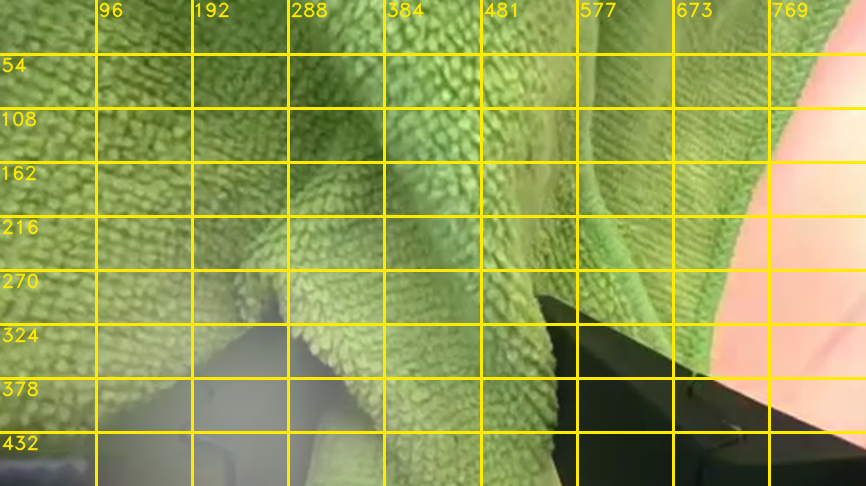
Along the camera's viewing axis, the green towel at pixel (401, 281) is 9 cm out.
